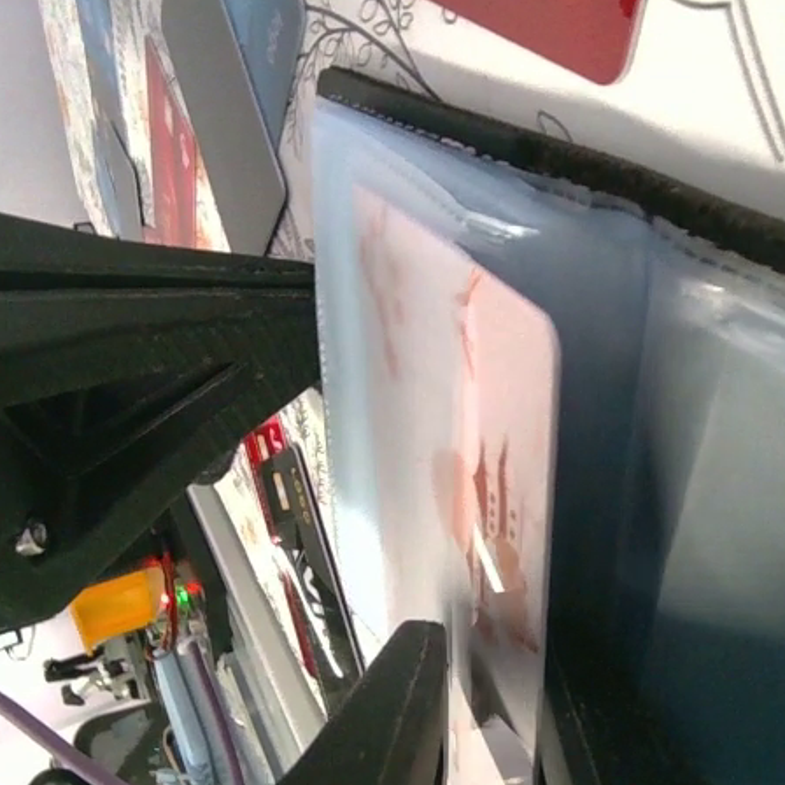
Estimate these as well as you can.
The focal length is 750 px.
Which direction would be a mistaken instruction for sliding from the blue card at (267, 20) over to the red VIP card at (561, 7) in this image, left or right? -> left
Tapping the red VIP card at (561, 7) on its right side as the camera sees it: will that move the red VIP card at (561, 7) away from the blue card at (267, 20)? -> no
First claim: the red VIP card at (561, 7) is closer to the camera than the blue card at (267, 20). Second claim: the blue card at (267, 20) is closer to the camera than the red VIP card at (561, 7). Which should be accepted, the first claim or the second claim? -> the first claim
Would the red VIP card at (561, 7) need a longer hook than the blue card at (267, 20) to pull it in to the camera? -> no
